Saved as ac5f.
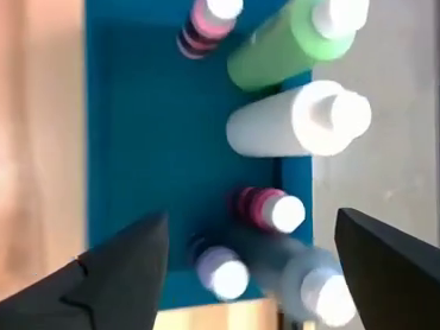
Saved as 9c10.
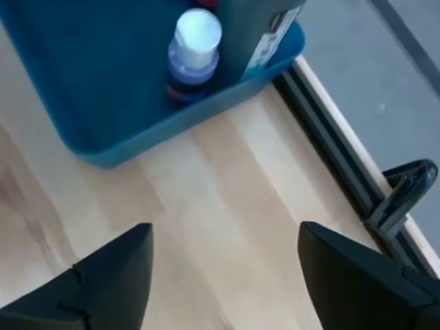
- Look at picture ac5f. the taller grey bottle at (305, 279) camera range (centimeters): 23.3
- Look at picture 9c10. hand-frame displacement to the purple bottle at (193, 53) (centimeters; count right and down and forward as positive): -1.5, -5.2, +12.5
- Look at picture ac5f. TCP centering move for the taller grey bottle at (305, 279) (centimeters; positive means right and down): +3.7, +9.2
